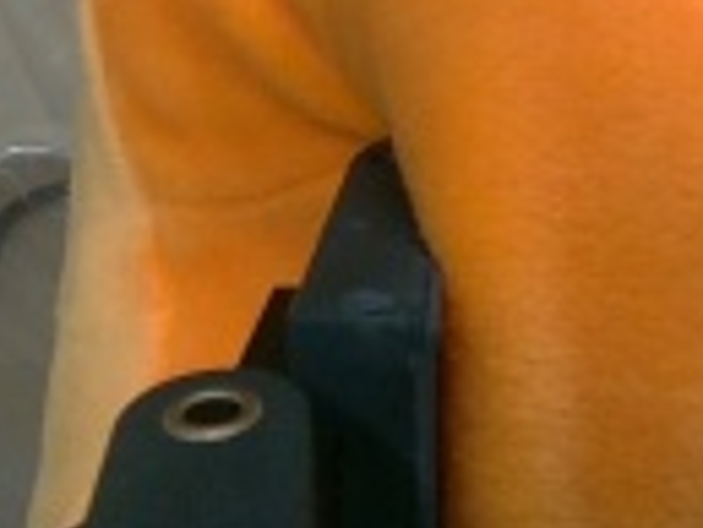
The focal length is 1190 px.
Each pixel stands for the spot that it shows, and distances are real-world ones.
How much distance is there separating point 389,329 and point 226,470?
1.3 centimetres

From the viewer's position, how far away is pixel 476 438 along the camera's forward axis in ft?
0.268

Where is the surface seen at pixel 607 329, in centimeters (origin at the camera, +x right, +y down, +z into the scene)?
(1.7, 0.4, 7.8)

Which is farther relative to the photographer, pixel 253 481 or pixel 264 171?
pixel 264 171

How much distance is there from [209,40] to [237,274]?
25 millimetres

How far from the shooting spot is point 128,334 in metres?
0.128

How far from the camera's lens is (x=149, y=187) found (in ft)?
0.415

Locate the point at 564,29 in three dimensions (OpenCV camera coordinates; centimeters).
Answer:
(1.4, -1.6, 7.7)

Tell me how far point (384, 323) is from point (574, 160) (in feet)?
0.055

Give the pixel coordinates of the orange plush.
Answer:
[640,2]

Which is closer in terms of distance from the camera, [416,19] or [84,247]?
[416,19]

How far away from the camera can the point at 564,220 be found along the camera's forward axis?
78 mm

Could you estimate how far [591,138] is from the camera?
0.253 ft

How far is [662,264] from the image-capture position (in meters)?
0.077

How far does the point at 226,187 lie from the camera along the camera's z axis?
0.121 metres

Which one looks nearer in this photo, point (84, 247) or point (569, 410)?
point (569, 410)

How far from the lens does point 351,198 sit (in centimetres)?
9.0

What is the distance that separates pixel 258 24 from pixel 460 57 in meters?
0.027
